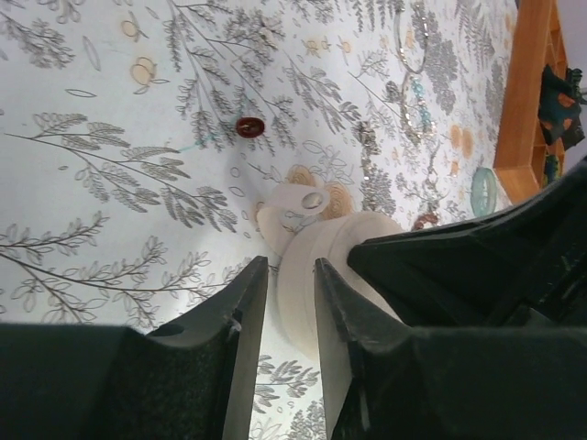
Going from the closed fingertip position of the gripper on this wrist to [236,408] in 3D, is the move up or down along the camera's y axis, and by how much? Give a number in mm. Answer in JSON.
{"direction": "down", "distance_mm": 22}

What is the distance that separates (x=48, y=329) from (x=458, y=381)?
4.0 centimetres

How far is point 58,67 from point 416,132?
31.4 centimetres

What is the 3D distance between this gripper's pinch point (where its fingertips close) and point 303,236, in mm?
87

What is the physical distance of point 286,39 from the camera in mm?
234

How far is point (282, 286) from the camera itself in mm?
231

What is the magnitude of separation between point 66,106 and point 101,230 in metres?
0.054

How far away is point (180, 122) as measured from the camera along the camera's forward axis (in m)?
0.184

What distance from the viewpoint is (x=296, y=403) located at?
0.826 feet

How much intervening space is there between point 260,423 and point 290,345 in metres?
0.052

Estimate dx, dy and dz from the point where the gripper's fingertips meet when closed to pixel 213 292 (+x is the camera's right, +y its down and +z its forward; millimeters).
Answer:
(-42, 20, 52)

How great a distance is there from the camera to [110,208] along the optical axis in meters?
0.161

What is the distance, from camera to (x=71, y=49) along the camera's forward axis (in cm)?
14.8

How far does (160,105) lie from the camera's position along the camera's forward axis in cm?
17.7

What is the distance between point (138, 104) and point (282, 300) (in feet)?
0.457

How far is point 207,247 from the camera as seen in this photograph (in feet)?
0.648

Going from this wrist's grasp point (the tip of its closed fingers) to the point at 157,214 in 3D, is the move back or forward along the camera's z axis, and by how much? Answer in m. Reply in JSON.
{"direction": "forward", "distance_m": 0.028}

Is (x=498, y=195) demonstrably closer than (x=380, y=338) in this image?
No

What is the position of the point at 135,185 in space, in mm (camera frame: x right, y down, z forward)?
(-76, -19, 169)

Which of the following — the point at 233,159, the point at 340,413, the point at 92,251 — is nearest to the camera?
the point at 340,413

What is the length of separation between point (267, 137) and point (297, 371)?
0.533 ft

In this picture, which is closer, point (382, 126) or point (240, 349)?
point (240, 349)

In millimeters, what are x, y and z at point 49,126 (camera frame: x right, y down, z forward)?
(-100, -40, 144)

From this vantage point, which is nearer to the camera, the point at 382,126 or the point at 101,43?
the point at 101,43

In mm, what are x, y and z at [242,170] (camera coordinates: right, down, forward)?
(-31, -33, 213)

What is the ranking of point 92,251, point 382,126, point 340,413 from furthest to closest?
1. point 382,126
2. point 92,251
3. point 340,413

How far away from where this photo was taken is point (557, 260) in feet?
0.393
